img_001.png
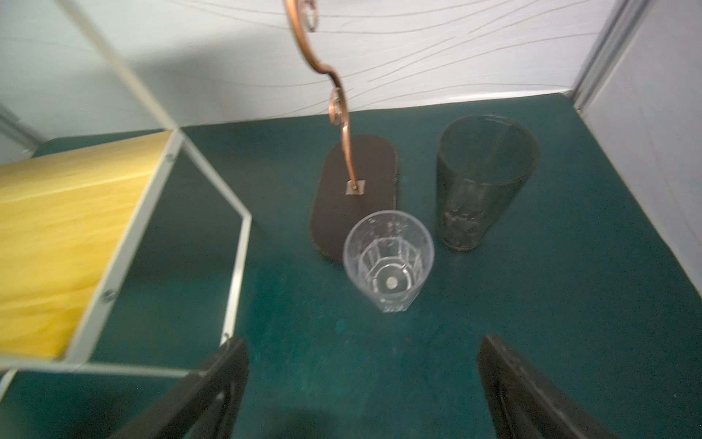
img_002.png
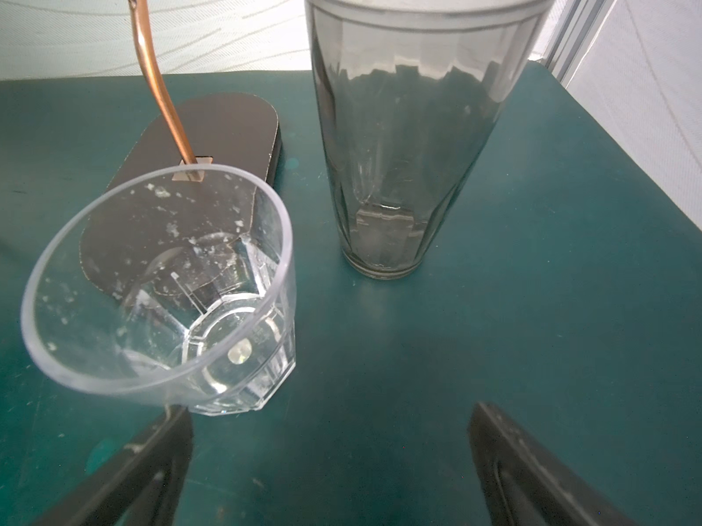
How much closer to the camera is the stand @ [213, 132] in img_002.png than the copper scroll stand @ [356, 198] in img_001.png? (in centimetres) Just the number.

10.1

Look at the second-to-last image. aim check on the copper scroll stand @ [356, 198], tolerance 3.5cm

No

